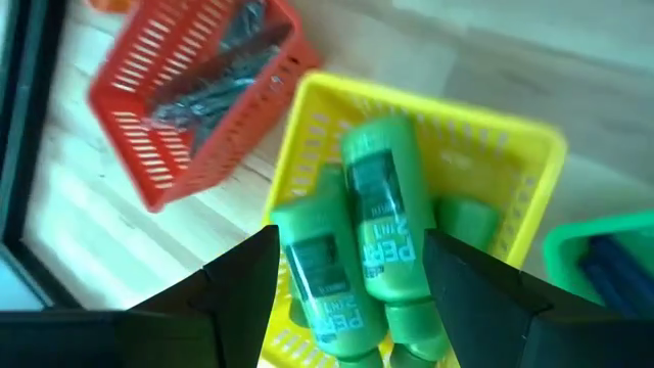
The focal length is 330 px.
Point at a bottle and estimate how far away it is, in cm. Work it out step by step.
Location: (468, 219)
Opposite edges: (438, 205), (495, 233)
Size in pixels = √((495 − 438)² + (233 − 205)²) = 64 px
Physical size ≈ 2.9 cm
Depth = focal length × physical size ÷ size in pixels = 330 × 2.9 ÷ 64 = 15.0 cm
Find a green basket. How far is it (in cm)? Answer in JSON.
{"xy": [566, 240], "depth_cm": 16.3}
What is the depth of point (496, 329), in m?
0.07
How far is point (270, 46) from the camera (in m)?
0.26
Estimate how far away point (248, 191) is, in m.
0.29
